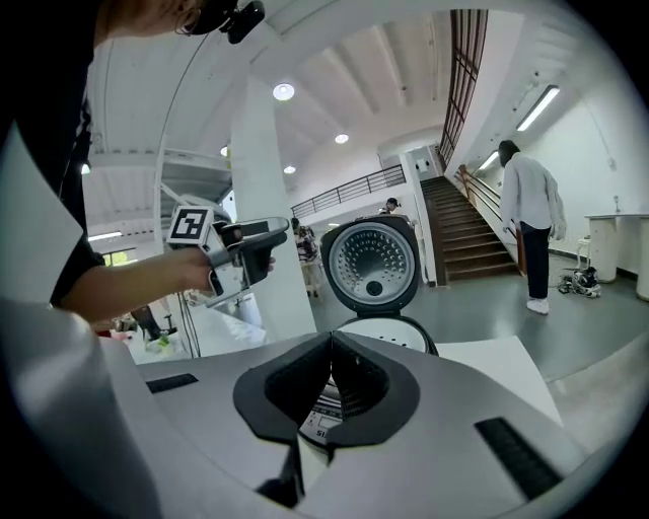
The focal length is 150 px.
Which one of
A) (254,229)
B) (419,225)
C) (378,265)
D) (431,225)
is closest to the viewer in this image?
(254,229)

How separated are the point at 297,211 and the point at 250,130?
725.3 cm

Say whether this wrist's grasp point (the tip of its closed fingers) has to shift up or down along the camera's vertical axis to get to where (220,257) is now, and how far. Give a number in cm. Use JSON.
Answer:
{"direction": "up", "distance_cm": 5.3}

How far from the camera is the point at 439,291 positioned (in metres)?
1.895

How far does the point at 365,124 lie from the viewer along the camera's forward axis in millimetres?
5547

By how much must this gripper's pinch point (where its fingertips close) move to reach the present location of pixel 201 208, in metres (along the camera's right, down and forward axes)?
(-0.195, -0.129, 0.080)

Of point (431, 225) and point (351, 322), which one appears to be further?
point (431, 225)

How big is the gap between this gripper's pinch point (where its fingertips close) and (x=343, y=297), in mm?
355

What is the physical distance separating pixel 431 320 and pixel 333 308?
1.556 meters

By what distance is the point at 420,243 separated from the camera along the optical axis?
229.9 centimetres

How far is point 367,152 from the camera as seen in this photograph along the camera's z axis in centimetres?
591.9

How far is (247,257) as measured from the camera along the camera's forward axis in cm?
23.9

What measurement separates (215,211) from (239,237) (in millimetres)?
892

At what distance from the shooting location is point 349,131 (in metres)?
5.900

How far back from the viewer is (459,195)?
11.097 feet

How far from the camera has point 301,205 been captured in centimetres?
752.9

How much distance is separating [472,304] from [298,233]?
10.027 ft

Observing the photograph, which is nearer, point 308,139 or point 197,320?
point 197,320

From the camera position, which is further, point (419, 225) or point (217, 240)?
point (419, 225)

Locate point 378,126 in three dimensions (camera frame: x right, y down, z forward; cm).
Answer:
(202.3, -582.5, 537.3)

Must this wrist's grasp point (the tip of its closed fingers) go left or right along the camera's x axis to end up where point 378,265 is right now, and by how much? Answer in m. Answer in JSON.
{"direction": "right", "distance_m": 0.132}

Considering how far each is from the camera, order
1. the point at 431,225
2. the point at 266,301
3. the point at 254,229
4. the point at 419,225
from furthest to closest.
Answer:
the point at 419,225
the point at 431,225
the point at 266,301
the point at 254,229

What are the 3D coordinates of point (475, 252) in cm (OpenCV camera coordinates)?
(244.4, -8.7, 207.1)

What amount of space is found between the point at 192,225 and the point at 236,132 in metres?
1.060

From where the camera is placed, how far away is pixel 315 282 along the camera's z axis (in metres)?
3.062

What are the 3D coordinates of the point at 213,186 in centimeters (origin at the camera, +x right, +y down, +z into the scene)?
(-96.1, -58.0, 98.2)

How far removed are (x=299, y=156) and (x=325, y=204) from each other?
2.739 m
